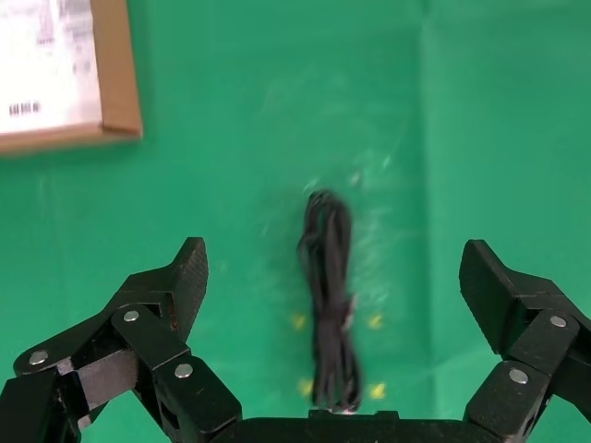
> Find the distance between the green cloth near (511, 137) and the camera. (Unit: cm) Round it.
It's roughly 28 cm from the lens.
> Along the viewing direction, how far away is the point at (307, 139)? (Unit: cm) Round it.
Approximately 31 cm.
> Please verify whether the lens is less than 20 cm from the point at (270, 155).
no
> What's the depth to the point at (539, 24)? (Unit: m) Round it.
It's about 0.27 m away.
